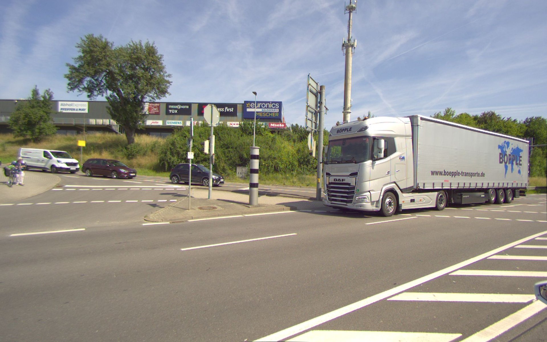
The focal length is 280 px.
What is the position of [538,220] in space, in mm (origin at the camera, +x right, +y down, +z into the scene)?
(9201, 1602, 9805)

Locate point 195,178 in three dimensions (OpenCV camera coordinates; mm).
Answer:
(-5798, 369, 20218)

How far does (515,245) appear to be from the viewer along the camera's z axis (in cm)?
629

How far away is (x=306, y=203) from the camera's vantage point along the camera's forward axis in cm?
1391

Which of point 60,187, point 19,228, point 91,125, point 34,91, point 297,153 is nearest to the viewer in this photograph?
point 19,228

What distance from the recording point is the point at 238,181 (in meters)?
26.5

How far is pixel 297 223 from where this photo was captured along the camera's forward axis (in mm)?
8844

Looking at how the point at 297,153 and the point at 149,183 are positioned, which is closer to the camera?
the point at 149,183

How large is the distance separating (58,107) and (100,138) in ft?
65.6

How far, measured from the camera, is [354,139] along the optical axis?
37.5 ft

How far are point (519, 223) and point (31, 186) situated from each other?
22.2 meters

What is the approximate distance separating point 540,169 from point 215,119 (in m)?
80.3

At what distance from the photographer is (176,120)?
51.0 meters

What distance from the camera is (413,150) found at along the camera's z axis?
11912 mm

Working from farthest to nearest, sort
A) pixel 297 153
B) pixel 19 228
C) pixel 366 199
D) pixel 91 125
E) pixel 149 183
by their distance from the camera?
pixel 91 125 > pixel 297 153 > pixel 149 183 > pixel 366 199 > pixel 19 228

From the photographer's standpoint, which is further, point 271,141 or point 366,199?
point 271,141

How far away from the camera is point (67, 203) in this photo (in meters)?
11.8

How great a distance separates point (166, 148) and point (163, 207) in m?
20.0

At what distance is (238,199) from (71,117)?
57356mm

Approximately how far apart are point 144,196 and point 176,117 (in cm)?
4278

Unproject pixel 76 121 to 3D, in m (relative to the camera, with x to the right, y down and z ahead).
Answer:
(-37.16, -9.22, 52.26)

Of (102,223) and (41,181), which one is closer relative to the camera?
(102,223)

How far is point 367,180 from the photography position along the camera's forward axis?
1065cm
